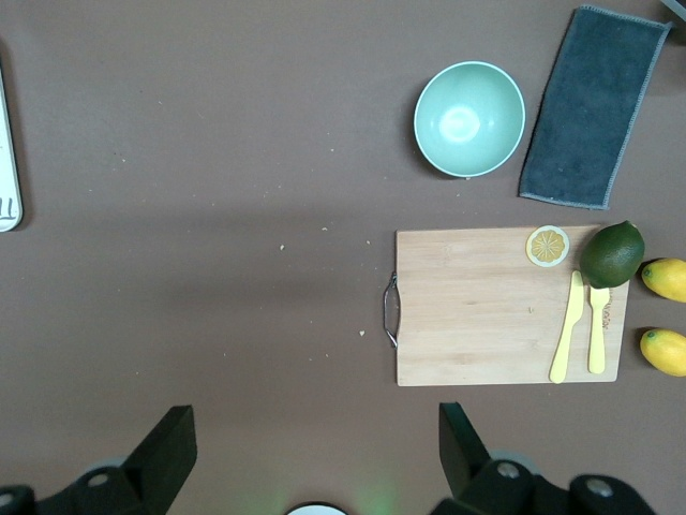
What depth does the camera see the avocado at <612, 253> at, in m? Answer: 0.511 meters
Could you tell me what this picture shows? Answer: It's a top-down view of a brownish-grey table with a wooden board holding fruit and yellow cutlery, plus a bowl, a dark cloth and black robot parts along the bottom edge.
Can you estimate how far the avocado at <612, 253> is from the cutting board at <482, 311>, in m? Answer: 0.178 meters
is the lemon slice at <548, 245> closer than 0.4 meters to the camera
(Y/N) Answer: N
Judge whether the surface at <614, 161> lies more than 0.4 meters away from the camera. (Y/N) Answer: Y
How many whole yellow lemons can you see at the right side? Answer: Two lemons
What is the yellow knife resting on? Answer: The yellow knife is resting on the wooden cutting board.
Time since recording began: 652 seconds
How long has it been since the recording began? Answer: It has been 652 seconds since the recording began.
